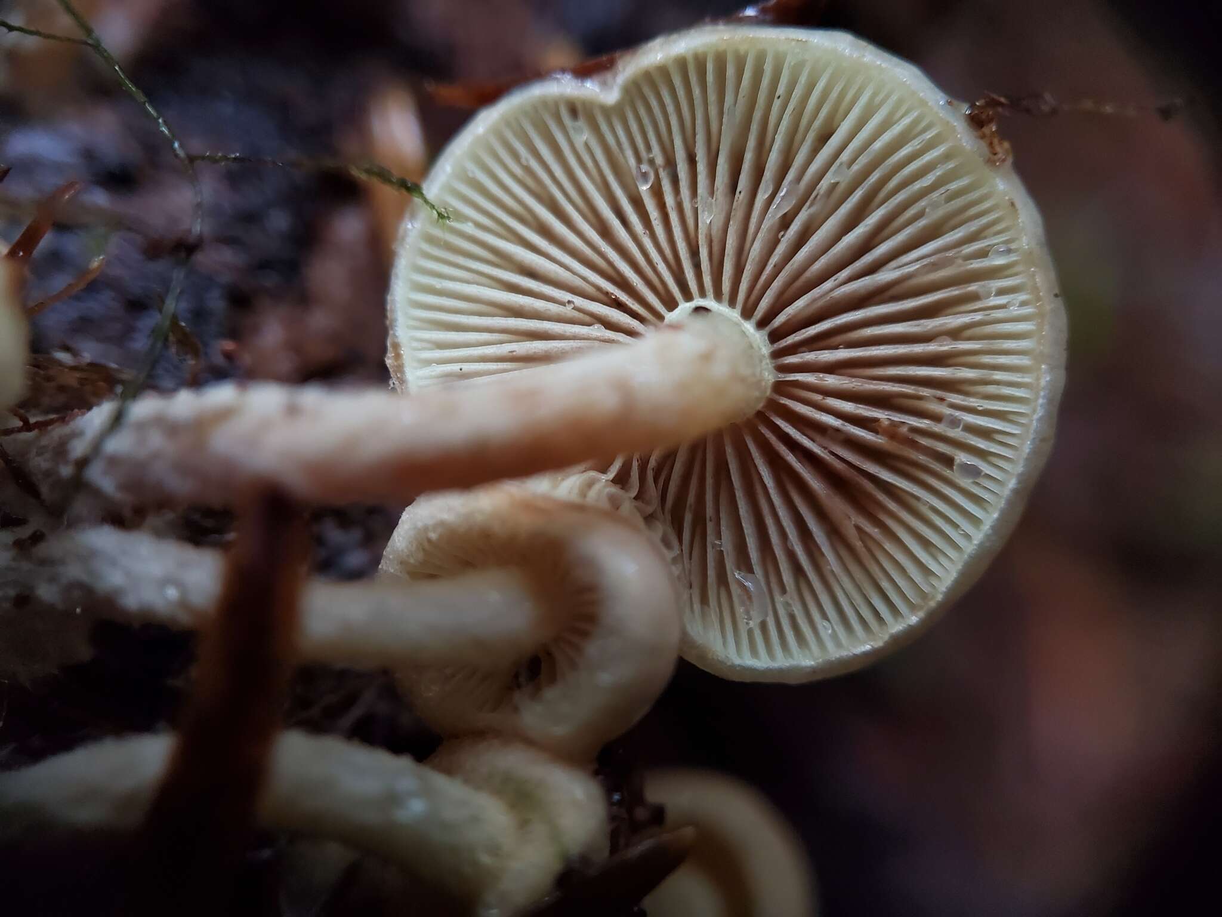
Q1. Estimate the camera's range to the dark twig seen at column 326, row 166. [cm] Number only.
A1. 6.6

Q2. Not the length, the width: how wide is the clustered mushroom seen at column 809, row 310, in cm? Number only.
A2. 3.7

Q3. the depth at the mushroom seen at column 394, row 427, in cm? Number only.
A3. 4.8

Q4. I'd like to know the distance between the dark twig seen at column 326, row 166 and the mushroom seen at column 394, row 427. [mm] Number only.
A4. 25

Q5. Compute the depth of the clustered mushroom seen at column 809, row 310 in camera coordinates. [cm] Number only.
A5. 6.3

